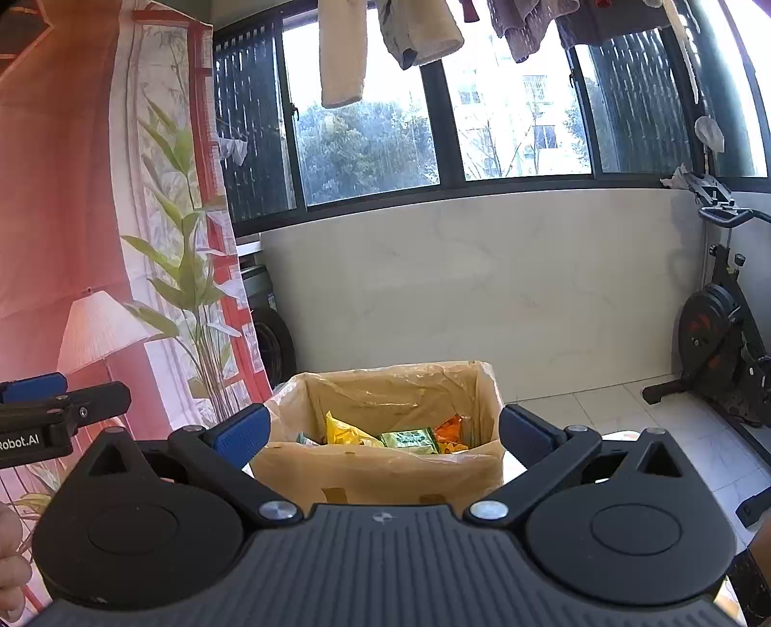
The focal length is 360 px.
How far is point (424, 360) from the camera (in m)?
1.653
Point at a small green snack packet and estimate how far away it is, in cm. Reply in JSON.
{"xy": [418, 441], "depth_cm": 43.7}
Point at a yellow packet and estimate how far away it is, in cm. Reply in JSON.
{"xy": [341, 432], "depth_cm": 43.0}
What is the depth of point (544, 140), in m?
1.428
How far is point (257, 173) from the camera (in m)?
1.710
